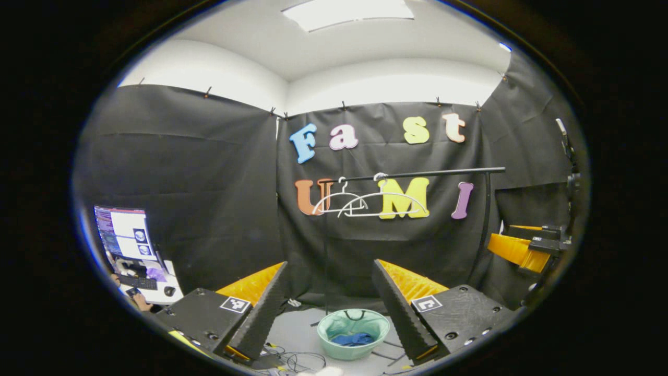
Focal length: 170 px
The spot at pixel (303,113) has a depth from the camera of 1.259 meters.
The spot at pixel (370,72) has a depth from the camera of 1.376 meters.
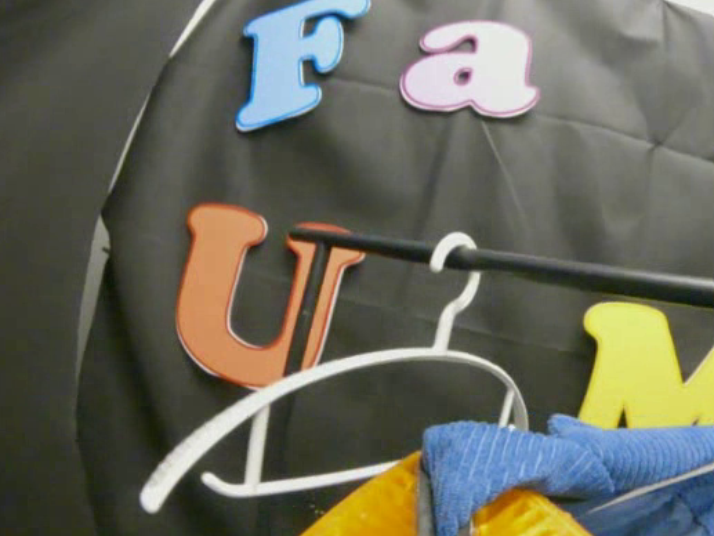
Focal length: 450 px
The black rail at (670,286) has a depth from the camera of 0.169 meters.
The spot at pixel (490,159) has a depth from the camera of 0.571 meters.
